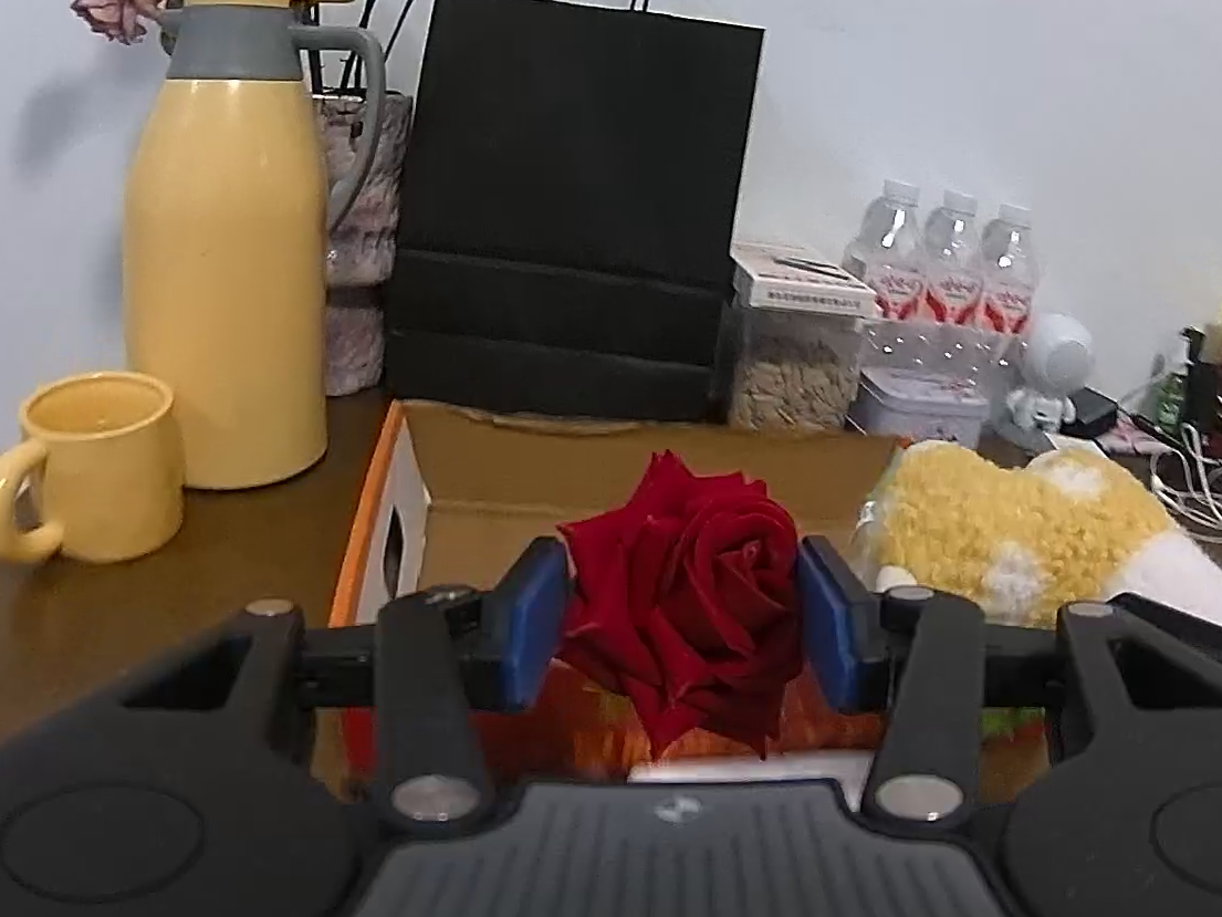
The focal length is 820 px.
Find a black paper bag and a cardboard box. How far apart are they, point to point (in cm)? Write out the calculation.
Black paper bag: at (577, 145), depth ≈ 58.9 cm
Cardboard box: at (460, 485), depth ≈ 48.4 cm
Offset across the image ≈ 24.2 cm
Depth offset = 58.9 − 48.4 = 10.5 cm
Straight-line distance = √(offset across the image² + depth offset²) = √(24.2² + 10.5²) = 26.4 cm
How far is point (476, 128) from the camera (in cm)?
57.9
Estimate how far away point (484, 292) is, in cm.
61.2
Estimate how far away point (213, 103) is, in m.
0.403
